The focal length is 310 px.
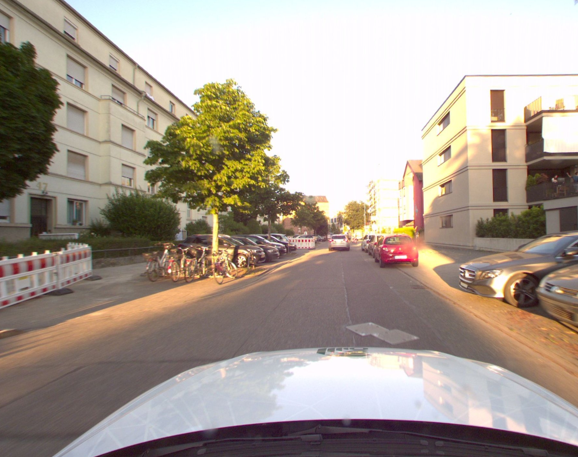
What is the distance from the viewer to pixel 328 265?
15167 mm

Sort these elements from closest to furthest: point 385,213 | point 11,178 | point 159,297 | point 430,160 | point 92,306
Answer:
point 92,306 < point 159,297 < point 11,178 < point 430,160 < point 385,213

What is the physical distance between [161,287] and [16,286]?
122 inches

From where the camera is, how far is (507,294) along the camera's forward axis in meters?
5.61

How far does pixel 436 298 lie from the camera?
278 inches

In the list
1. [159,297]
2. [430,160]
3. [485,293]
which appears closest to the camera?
[485,293]

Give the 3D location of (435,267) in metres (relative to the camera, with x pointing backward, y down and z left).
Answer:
(-12.67, 1.65, -6.38)

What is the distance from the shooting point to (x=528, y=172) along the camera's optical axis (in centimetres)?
2028

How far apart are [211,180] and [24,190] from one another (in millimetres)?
6667

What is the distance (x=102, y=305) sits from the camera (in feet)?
26.7

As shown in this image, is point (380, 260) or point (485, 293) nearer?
point (485, 293)

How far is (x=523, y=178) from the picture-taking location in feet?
66.8

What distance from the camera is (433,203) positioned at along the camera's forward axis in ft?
96.7

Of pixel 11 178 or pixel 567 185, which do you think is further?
pixel 567 185

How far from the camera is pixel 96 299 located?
879cm

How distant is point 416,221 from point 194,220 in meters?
32.4

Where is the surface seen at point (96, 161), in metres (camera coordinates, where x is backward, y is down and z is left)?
(-24.64, -4.62, 13.16)

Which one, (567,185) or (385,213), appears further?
(385,213)

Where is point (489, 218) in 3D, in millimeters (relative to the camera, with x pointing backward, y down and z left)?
(-20655, -692, -14597)

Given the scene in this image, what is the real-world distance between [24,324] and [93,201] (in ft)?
63.9

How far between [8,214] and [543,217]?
89.0ft

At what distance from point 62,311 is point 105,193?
1907 centimetres

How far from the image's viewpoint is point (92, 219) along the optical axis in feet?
79.1
